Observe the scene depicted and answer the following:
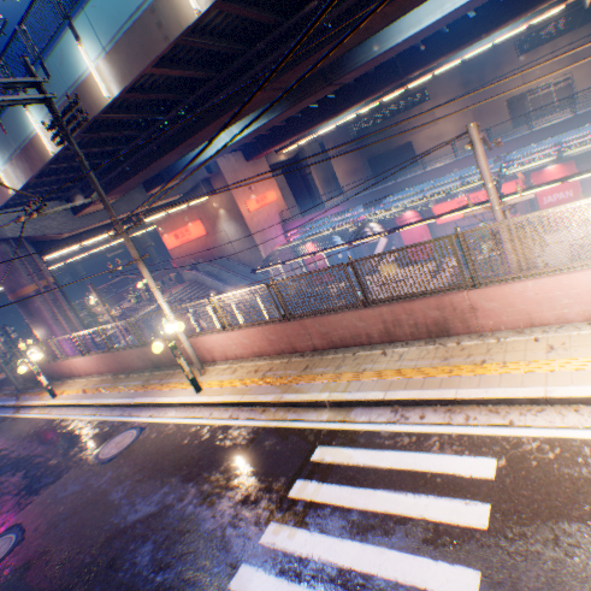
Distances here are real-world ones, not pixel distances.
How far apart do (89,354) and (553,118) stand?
45.0 metres

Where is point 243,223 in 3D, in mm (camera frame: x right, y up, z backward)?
(-4562, 6650, -35328)

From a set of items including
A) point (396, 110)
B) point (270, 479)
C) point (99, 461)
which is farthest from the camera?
point (396, 110)

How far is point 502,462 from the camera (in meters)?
5.19

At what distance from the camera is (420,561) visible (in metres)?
4.57

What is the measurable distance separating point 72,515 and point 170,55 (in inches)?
515

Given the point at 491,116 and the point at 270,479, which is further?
the point at 491,116

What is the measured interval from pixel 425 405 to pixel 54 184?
22.6 metres

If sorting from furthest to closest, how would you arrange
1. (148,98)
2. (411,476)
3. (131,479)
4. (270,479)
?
(148,98), (131,479), (270,479), (411,476)

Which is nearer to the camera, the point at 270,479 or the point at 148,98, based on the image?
the point at 270,479

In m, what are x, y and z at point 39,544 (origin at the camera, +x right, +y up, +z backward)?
(-5.24, -5.13, -8.63)

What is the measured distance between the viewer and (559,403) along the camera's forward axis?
551cm

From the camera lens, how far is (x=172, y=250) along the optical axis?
4259 centimetres

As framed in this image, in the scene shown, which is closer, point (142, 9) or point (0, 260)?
point (142, 9)

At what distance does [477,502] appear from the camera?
4867mm

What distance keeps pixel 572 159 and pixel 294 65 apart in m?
20.8

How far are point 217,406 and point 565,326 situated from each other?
27.6ft

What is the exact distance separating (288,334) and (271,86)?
9.38 m

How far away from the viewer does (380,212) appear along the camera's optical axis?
21156 millimetres

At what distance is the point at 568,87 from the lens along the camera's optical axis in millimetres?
38324

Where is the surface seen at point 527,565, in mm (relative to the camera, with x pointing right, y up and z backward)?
(2458, -2830, -4000)

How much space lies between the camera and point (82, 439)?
12.9 meters

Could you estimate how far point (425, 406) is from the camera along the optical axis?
688 centimetres
